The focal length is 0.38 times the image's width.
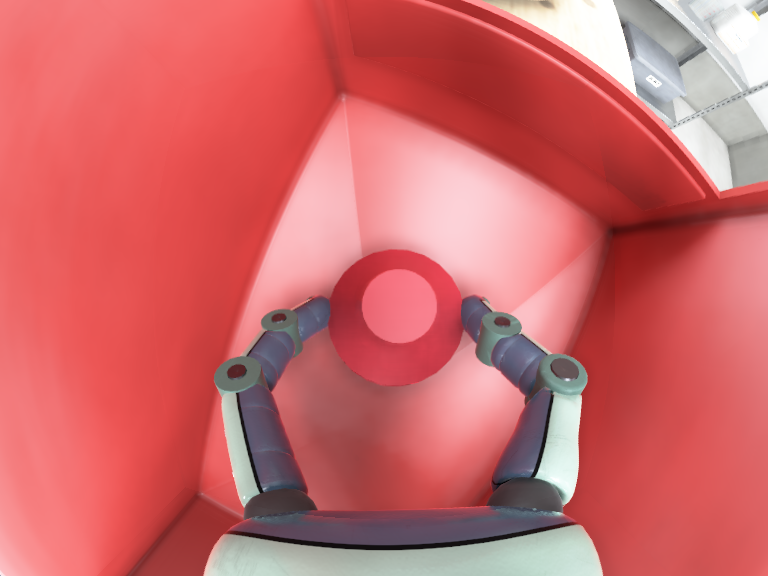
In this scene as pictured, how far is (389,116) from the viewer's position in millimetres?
107

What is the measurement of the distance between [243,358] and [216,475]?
0.381 feet

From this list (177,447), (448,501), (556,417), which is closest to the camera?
(556,417)

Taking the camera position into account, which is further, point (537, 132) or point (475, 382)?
point (475, 382)

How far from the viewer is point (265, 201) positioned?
0.315 feet

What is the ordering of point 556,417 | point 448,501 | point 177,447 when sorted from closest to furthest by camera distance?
point 556,417, point 177,447, point 448,501

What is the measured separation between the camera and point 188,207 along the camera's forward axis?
5.9 cm

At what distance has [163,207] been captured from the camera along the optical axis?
0.164 feet

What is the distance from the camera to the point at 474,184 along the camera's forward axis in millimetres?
108

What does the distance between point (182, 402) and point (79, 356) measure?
0.06 metres

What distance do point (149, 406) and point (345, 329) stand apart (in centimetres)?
6.8

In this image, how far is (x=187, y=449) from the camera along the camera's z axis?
97 mm

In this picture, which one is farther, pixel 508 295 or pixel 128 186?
pixel 508 295

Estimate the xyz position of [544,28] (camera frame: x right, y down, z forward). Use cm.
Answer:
(9.3, -15.1, 10.5)

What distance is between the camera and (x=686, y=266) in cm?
6.1

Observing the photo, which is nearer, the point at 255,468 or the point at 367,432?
the point at 255,468

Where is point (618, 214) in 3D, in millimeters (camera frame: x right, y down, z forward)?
(98, -31, 94)

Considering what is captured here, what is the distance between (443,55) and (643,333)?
0.360ft

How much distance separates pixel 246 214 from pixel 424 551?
97mm

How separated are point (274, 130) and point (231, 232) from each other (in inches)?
1.37

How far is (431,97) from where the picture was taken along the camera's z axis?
0.09 meters

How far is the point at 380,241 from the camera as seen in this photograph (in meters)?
0.11

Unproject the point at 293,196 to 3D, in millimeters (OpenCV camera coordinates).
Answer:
(-36, -36, 109)
